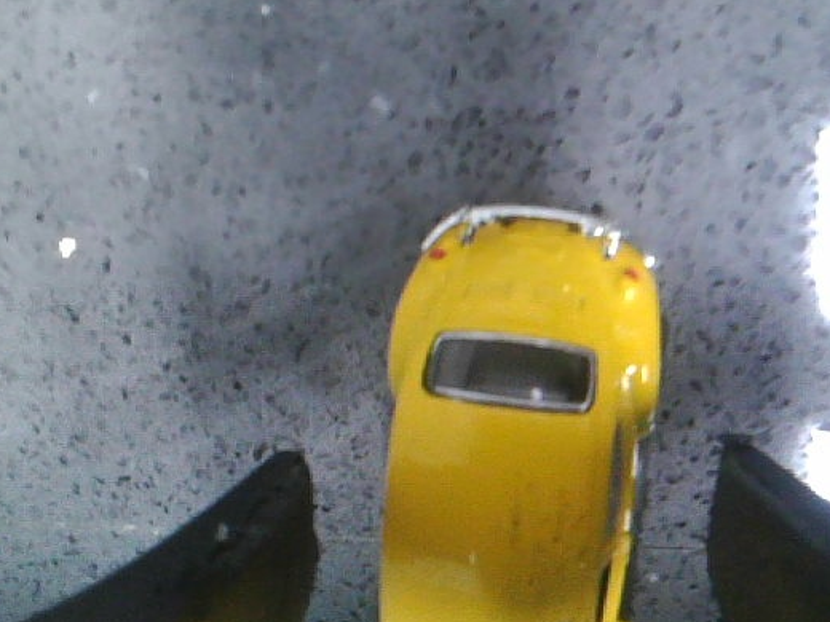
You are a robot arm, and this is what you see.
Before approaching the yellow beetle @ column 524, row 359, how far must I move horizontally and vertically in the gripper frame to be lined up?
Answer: Right 0.3 centimetres and up 2.7 centimetres.
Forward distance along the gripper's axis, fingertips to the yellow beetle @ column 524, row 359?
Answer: 0.6 centimetres.
